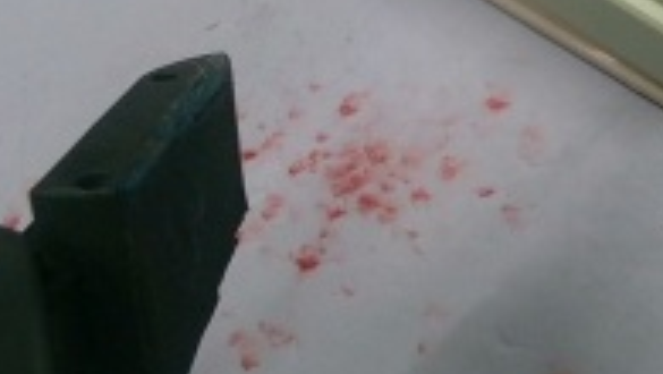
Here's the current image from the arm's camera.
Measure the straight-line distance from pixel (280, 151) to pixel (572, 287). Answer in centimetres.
around 6.8 centimetres

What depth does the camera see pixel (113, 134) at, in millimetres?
around 89 millimetres

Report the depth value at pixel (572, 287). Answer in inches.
around 5.0 inches

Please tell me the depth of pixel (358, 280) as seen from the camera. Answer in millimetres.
around 141 millimetres

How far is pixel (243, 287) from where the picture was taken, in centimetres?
around 14.7 centimetres

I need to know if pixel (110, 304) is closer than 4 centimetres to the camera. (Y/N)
N

